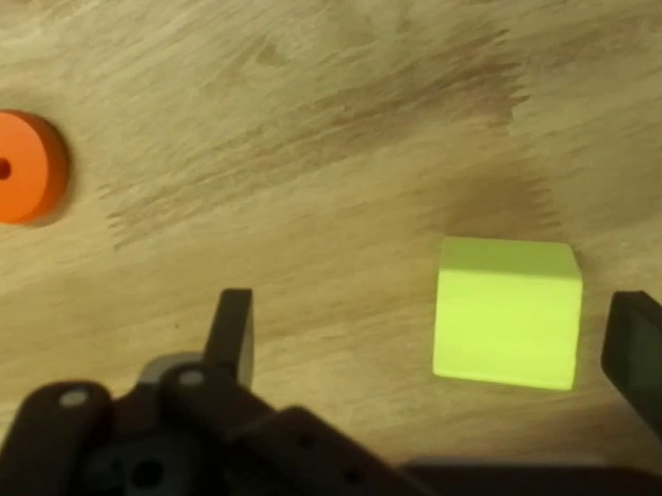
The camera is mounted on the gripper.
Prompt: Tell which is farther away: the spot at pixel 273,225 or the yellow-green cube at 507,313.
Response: the spot at pixel 273,225

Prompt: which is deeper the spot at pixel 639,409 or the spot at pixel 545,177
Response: the spot at pixel 545,177

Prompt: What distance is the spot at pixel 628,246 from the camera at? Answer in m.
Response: 0.182m

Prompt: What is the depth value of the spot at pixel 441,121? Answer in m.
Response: 0.188m

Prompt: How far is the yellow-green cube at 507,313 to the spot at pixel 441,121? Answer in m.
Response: 0.059m

